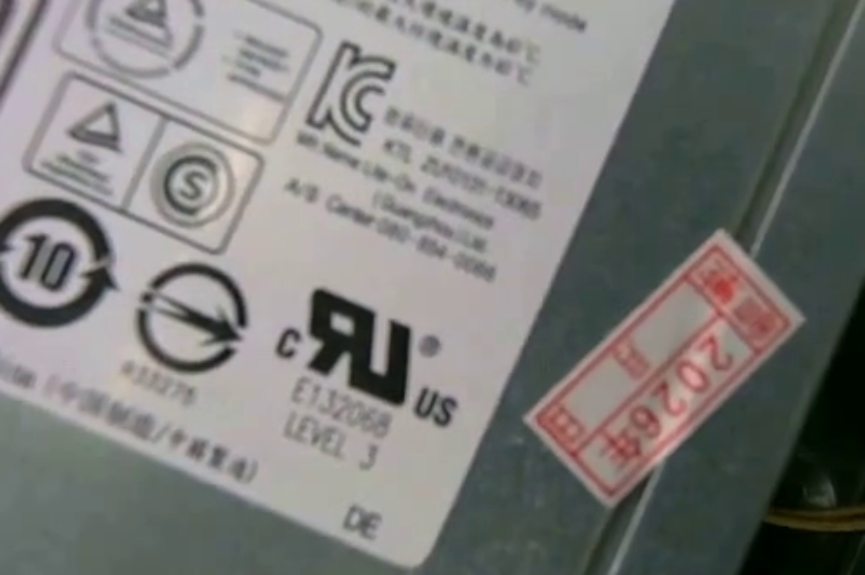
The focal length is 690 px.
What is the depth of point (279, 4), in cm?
3.7
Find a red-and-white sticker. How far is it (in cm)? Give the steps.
Pixel: (701, 333)
Opposite edges: (568, 464), (763, 274)
Size in the image = sqrt((763 - 568)^2 + (464 - 274)^2) = 272 px
Real size: about 1.5 cm
Distance = focal length * real size / size in the image = 690 * 1.5 / 272 = 3.8 cm
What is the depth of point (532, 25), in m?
0.038
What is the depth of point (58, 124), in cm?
3.7
